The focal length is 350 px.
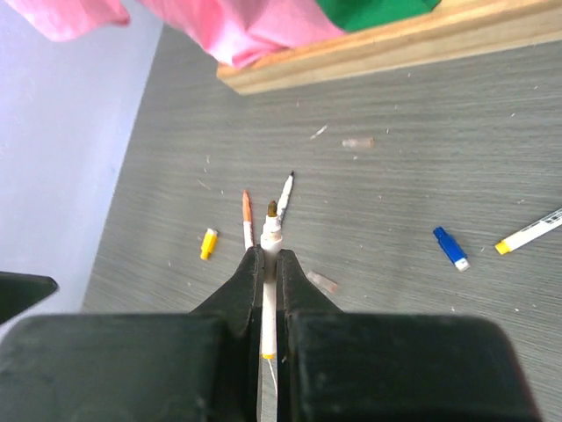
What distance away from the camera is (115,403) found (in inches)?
1.13

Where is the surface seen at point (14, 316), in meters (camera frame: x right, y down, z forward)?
(-0.205, 0.079, 0.268)

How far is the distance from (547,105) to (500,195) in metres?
0.08

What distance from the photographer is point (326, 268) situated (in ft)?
1.20

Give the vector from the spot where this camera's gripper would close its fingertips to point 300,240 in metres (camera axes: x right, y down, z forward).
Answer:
(0.030, 0.011, 0.241)

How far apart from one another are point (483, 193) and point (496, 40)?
0.14 metres

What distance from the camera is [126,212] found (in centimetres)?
61.4

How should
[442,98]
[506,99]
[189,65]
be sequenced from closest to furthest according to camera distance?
1. [506,99]
2. [442,98]
3. [189,65]

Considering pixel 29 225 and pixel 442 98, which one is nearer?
pixel 442 98

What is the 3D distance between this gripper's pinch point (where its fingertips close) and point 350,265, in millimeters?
217

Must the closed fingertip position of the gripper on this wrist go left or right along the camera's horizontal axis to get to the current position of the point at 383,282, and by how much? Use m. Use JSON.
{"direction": "right", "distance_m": 0.104}

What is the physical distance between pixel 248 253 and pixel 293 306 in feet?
0.18

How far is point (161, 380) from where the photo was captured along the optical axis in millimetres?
30

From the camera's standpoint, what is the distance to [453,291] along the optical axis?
291mm

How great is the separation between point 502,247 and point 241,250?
0.28m

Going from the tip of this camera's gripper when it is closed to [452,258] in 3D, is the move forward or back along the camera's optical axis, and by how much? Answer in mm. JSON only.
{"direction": "forward", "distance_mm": 136}

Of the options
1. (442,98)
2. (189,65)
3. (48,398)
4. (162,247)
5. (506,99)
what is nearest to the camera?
(48,398)

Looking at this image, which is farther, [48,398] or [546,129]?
[546,129]

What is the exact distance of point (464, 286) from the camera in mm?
287

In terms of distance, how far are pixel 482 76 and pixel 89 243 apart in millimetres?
701

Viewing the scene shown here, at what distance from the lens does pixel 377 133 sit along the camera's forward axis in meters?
0.36

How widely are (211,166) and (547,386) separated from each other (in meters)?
0.44

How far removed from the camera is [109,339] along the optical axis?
0.03 meters

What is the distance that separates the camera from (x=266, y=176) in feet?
1.45

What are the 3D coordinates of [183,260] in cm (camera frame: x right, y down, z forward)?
(-13.5, 6.6, 49.8)

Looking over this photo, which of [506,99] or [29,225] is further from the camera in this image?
[29,225]

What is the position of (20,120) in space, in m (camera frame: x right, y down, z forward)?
(-0.429, -0.158, 0.572)
